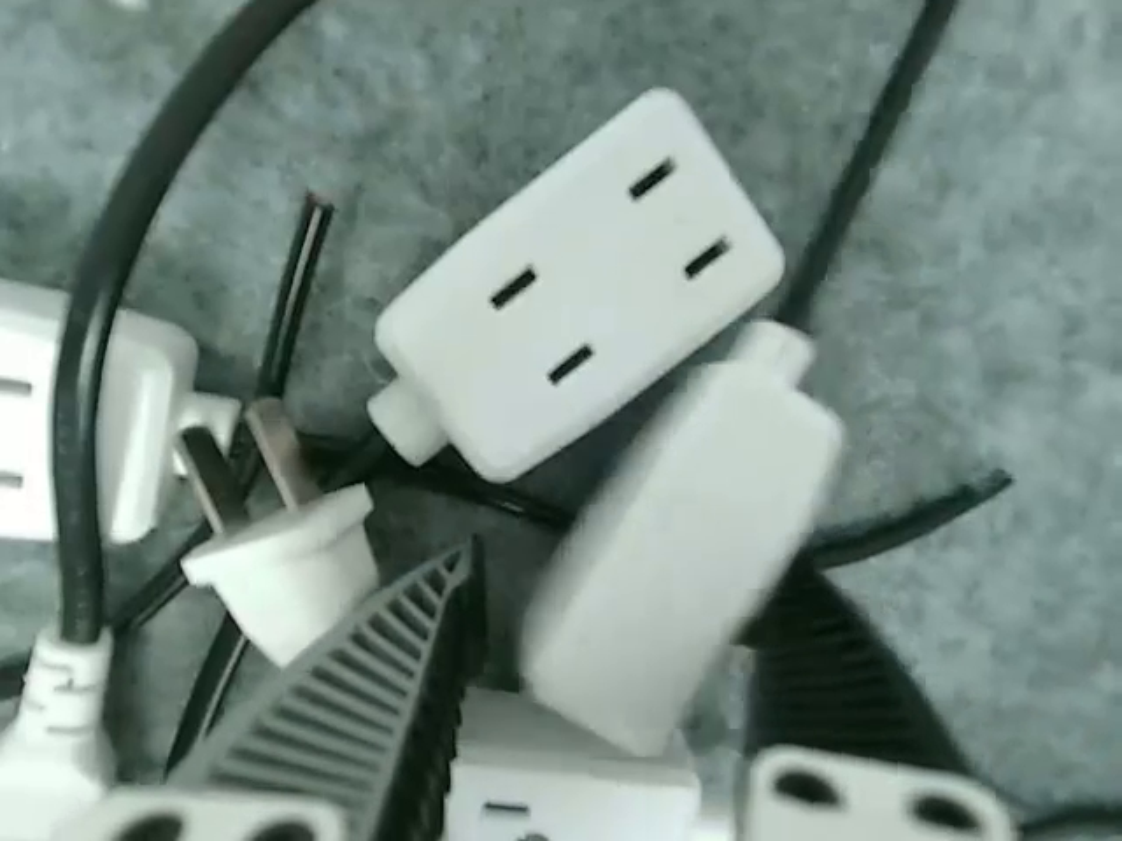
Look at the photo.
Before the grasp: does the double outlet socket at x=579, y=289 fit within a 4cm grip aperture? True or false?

True

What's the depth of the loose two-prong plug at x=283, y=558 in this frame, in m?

0.101m

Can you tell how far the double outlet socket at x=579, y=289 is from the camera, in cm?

10.0cm

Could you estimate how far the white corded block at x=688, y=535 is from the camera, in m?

0.101m

